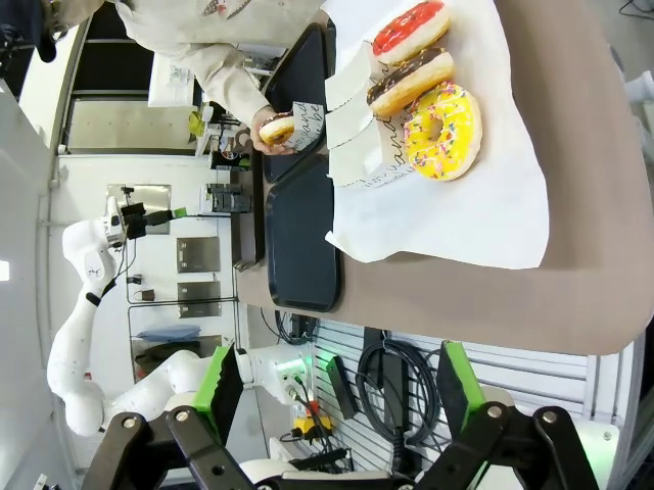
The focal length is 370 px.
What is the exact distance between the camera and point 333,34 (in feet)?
1.848

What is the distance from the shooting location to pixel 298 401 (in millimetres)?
988

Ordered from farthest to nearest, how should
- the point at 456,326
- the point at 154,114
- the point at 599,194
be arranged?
the point at 154,114 → the point at 456,326 → the point at 599,194

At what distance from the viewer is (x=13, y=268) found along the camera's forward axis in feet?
7.824

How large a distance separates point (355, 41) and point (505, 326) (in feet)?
1.351

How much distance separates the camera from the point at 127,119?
346.3 cm

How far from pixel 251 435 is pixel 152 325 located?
5.318 feet

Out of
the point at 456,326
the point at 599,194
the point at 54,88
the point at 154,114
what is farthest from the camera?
the point at 154,114

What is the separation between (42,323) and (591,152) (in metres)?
4.120

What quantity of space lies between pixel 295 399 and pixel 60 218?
3.602 meters

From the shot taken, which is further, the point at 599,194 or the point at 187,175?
the point at 187,175

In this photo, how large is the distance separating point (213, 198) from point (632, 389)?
1.046 metres

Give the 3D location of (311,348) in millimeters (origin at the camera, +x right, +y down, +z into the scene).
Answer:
(-46, 269, 1010)

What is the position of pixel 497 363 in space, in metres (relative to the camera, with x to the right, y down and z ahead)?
(0.236, 0.156, 0.464)

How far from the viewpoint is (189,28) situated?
645mm

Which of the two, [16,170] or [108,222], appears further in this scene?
[16,170]

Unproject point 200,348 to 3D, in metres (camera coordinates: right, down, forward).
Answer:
(-1.405, 1.067, 3.845)

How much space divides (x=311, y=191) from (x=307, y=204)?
29 mm

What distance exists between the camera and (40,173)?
110.97 inches

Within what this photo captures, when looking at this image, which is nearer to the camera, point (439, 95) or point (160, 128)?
point (439, 95)

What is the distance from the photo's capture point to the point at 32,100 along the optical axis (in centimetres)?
266.6

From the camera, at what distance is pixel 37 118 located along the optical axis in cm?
271.7

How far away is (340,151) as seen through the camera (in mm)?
443
